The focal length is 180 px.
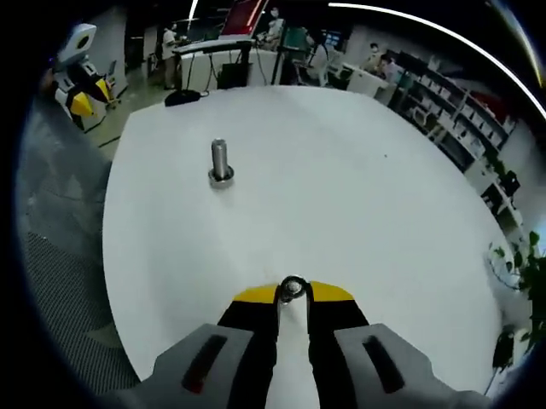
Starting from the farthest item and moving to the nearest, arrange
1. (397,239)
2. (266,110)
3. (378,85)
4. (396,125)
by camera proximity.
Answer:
(378,85) > (396,125) > (266,110) > (397,239)

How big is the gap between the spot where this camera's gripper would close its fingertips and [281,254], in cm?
7.2

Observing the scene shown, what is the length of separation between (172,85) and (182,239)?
13.042ft

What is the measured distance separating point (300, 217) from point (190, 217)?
141 mm

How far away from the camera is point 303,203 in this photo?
24.9cm

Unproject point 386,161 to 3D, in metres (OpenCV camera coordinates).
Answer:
(0.241, -0.103, 0.380)

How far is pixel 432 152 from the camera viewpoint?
56.6 centimetres

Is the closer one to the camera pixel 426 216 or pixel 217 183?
pixel 217 183

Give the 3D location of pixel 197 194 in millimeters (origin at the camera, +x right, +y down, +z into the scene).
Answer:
(-121, -13, 224)

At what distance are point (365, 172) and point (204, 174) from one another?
289mm

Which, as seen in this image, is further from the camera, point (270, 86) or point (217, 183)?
point (270, 86)

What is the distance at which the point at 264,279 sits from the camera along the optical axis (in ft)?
0.579

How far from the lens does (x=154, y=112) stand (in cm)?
36.0

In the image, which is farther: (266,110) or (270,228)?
(266,110)

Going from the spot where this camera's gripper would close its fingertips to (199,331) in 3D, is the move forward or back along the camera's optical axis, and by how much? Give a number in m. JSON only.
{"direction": "back", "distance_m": 0.077}

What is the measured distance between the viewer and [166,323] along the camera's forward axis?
0.121 meters

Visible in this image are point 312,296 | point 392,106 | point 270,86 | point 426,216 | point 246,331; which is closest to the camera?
point 246,331

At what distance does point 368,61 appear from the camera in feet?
11.208

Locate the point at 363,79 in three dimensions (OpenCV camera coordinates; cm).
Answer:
(145.8, -235.9, 259.1)

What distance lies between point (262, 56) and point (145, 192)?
217.2 cm

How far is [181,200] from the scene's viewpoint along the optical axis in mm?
213

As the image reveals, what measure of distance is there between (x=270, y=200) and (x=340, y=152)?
205mm

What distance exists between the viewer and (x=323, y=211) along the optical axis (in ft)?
0.810

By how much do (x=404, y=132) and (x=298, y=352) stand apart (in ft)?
2.616

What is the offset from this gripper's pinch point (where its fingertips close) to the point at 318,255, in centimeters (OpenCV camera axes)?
(2.6, 0.5, 7.7)

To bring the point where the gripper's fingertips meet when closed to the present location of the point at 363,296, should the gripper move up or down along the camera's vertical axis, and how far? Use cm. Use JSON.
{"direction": "down", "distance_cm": 5.4}

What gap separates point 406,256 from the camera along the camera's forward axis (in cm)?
22.5
